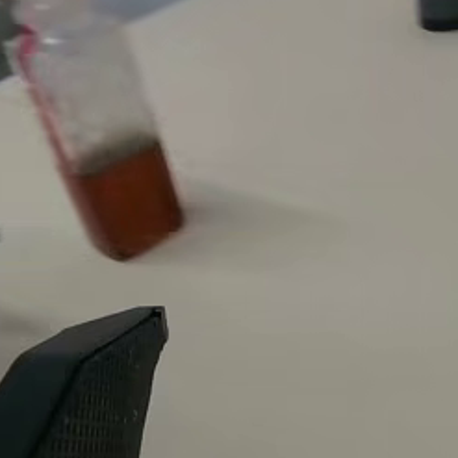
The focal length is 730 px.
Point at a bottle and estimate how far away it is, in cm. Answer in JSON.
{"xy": [76, 65], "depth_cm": 36.4}
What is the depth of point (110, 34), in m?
0.371
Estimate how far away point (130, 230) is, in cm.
41.8
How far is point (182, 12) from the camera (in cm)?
80.6
